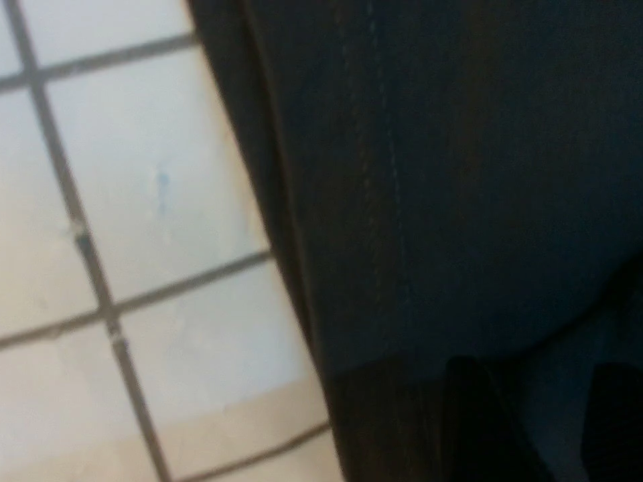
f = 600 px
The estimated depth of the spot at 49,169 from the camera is 9.8 centimetres.
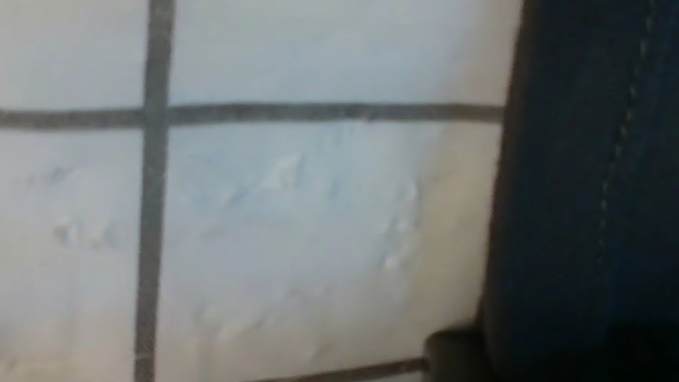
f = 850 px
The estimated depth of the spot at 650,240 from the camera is 11.8 centimetres.
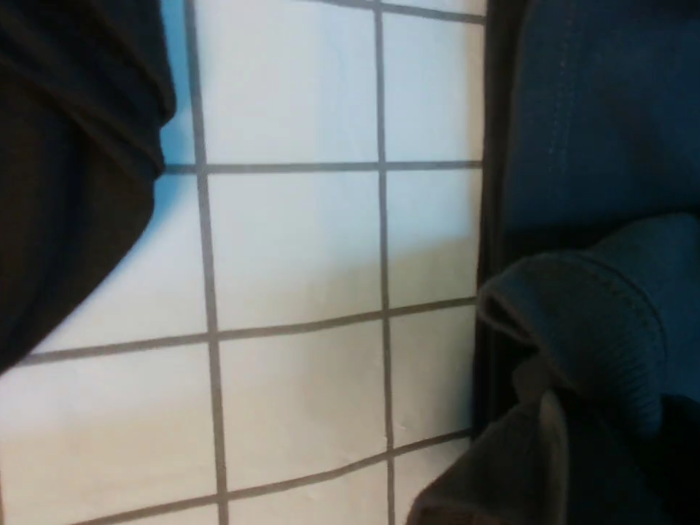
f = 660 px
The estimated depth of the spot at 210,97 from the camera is 14.2 centimetres.
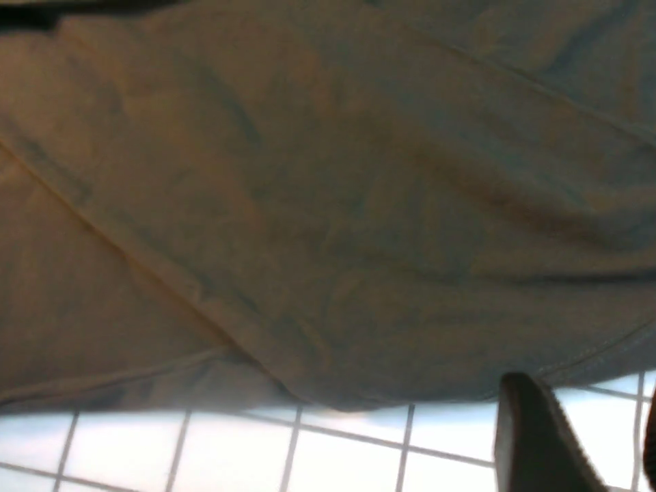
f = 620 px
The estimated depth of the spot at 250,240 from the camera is 29.4 centimetres.
